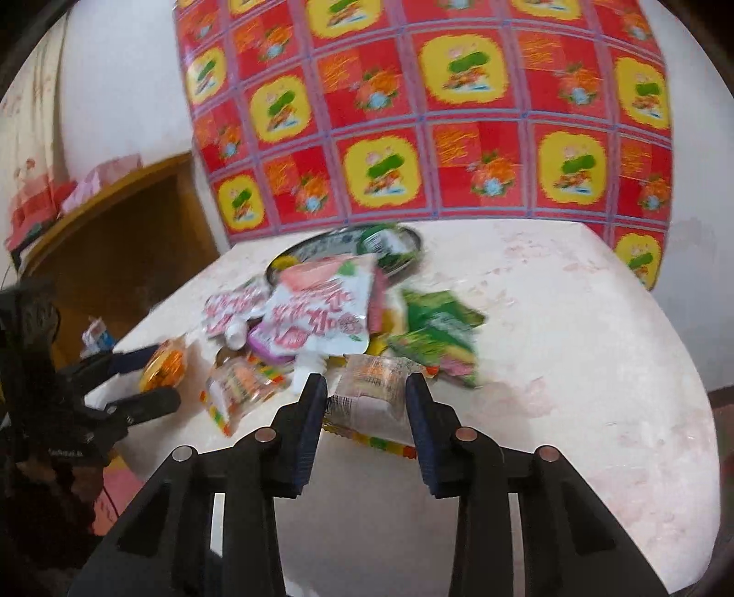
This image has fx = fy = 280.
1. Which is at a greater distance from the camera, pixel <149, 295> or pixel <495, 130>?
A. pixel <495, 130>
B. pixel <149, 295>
B
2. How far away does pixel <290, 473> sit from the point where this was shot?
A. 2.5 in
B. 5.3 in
A
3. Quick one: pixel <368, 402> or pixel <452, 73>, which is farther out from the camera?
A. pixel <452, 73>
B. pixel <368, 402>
A
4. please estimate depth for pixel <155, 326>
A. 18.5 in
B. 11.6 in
B
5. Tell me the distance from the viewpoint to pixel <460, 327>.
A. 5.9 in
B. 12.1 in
A
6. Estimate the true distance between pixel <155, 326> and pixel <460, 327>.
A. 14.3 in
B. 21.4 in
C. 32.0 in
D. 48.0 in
A
